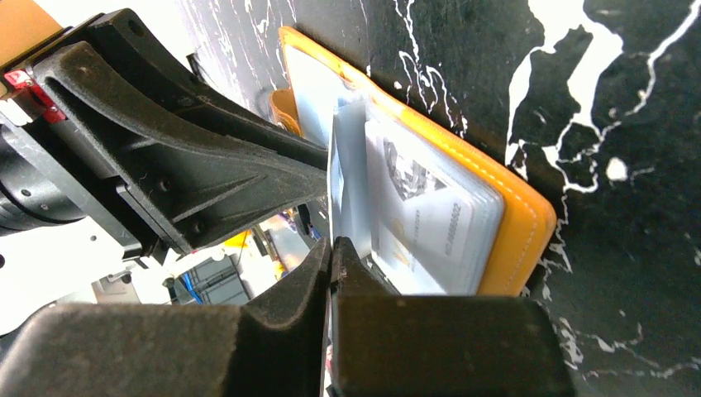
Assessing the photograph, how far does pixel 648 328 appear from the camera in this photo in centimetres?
8.0

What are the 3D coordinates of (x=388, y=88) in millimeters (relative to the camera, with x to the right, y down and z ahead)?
(13, -41, 129)

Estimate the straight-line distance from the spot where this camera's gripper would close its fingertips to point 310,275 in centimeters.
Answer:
5.1

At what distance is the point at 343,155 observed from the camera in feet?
0.47

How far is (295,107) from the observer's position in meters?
0.20

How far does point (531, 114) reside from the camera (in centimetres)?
8.2

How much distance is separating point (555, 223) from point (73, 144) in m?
0.17

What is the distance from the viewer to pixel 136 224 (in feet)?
0.55

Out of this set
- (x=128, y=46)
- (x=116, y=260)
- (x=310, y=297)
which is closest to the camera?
(x=310, y=297)

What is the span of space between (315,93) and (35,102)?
107 millimetres

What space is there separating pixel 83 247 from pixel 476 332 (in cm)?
41.5

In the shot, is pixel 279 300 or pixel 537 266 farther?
pixel 537 266

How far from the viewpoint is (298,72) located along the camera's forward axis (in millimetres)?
177

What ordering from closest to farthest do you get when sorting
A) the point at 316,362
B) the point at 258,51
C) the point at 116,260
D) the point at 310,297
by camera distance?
1. the point at 316,362
2. the point at 310,297
3. the point at 258,51
4. the point at 116,260

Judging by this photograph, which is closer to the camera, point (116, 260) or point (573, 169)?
point (573, 169)

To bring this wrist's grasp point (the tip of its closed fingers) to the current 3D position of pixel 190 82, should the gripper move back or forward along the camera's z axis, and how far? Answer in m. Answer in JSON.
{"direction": "forward", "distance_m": 0.024}

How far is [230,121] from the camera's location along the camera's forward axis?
0.583 feet

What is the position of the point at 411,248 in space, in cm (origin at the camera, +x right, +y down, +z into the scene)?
(2.4, 1.8, 14.2)

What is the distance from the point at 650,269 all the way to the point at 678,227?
1.2 centimetres

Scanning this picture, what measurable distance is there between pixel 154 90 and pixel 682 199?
19.0 cm

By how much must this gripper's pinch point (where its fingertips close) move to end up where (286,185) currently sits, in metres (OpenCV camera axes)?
(-0.024, -0.026, 0.028)

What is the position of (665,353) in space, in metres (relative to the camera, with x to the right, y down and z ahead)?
(0.070, 0.034, 0.079)

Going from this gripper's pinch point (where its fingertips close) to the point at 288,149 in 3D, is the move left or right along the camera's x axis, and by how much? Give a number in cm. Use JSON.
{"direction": "left", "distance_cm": 2.5}

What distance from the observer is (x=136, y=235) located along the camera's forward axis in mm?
165

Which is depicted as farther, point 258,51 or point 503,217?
point 258,51

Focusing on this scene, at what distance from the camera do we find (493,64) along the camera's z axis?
8.5 cm
